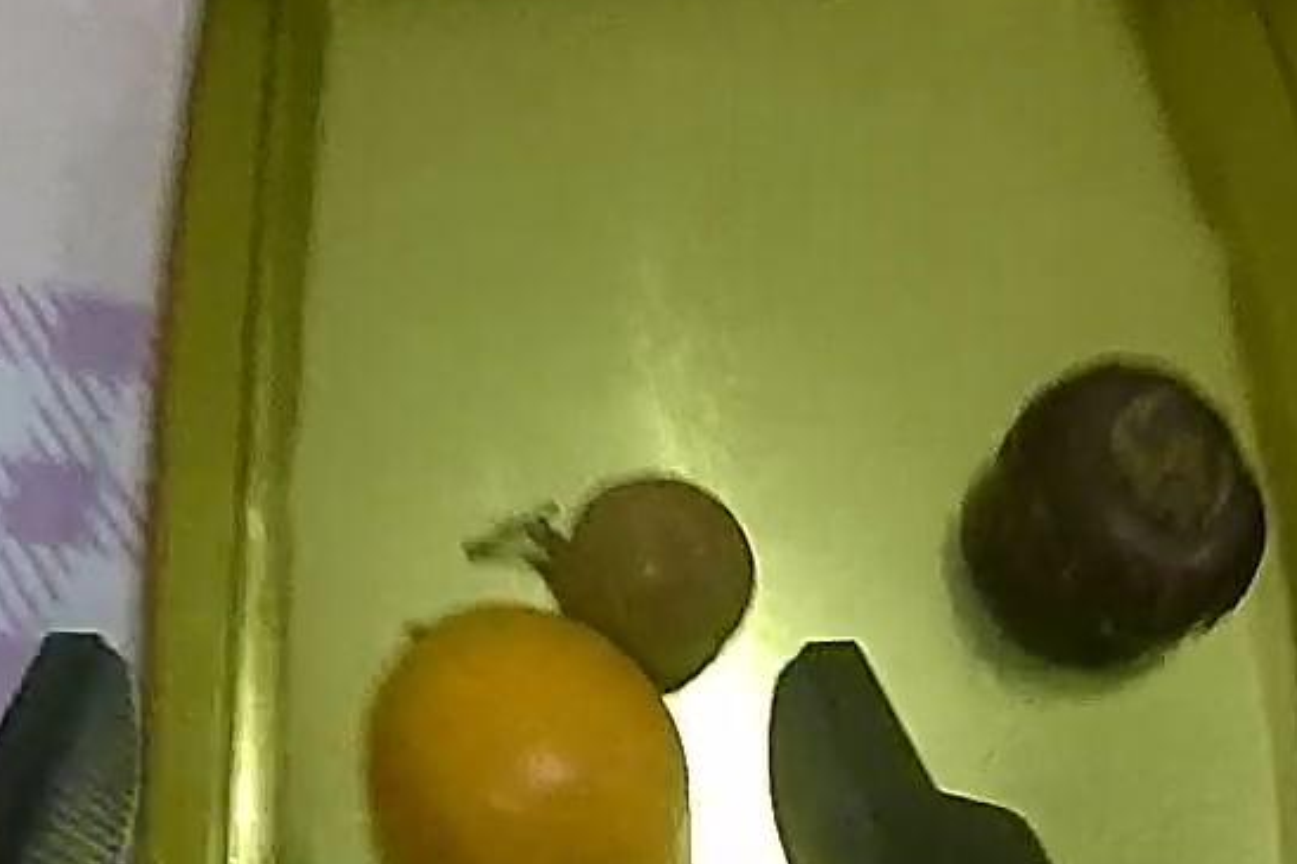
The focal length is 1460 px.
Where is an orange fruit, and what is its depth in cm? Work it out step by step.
Position in the image: (524, 763)
Opposite edges: (368, 783), (685, 783)
Size in pixels = 685 − 368 = 317 px
Actual size ≈ 3.4 cm
Distance = focal length × actual size ÷ size in pixels = 1460 × 3.4 ÷ 317 = 15.7 cm
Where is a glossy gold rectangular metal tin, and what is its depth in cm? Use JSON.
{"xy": [746, 39], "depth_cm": 22.9}
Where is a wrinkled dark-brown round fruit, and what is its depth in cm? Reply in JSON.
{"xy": [1115, 519], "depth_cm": 16.3}
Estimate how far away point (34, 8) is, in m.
0.242
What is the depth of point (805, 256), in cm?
20.9
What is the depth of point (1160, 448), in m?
0.168
